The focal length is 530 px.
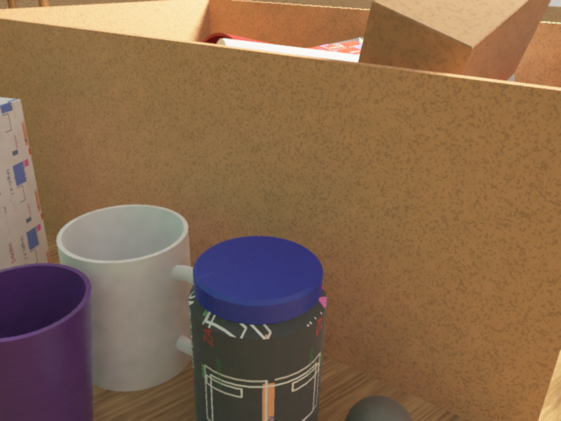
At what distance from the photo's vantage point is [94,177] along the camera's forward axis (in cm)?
49.3

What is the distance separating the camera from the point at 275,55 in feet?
1.106

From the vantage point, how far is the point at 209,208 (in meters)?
0.420

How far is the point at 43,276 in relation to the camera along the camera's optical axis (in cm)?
32.5

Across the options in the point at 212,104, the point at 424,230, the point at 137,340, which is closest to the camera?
the point at 424,230

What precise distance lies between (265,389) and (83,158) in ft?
1.024

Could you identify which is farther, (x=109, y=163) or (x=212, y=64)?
(x=109, y=163)

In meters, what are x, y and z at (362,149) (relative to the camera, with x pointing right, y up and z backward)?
(0.051, 0.038, -0.326)

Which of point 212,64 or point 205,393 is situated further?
point 212,64

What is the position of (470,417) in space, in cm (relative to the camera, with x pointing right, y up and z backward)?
(12.6, -13.7, -34.9)

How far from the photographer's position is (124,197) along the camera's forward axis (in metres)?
0.478

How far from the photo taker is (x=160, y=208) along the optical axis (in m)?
0.397

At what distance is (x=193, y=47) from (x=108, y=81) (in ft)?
0.337

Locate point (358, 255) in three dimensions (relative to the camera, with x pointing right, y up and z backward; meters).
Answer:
(0.053, -0.031, -0.355)

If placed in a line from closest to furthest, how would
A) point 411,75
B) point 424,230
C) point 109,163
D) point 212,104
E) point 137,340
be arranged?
point 411,75 → point 424,230 → point 137,340 → point 212,104 → point 109,163

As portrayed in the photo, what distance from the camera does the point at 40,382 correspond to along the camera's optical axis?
0.915 ft

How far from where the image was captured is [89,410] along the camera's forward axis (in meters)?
0.324

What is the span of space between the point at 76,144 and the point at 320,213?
0.263 m

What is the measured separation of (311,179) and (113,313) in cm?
15.6

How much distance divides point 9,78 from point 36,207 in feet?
0.470

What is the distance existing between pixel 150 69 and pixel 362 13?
1.291ft

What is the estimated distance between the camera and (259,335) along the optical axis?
264mm
